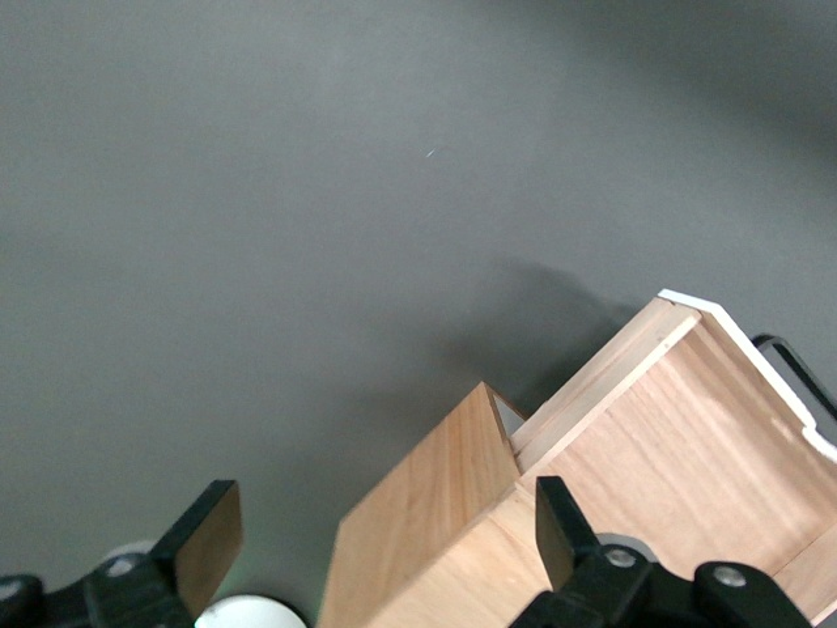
Check: the drawer at pixel (706,446) lies to the left of the end effector? Answer yes or no.
No.
how far till the fingertips are even with the drawer at pixel (706,446)
A rough figure will do.
Roughly 313 mm.
